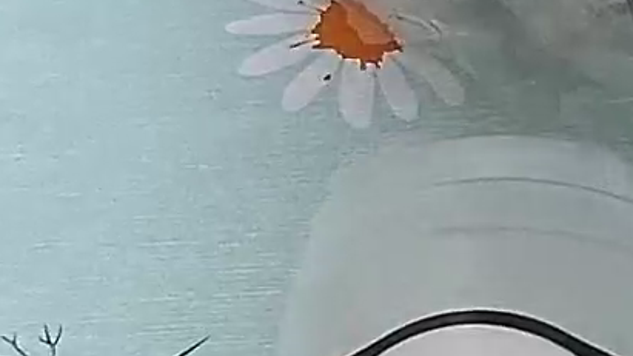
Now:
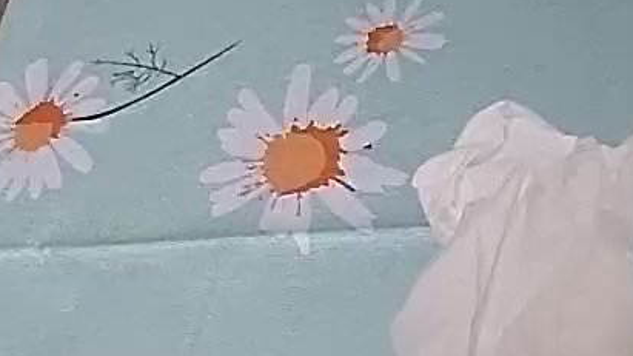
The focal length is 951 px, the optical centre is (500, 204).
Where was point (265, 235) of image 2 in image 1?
out of view
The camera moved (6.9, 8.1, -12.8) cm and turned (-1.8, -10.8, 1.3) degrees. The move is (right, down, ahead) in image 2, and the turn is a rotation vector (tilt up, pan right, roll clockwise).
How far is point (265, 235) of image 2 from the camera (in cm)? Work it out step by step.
Same point in image 1: out of view, so can't triangulate
Depth by eye ≈ 28.5 cm
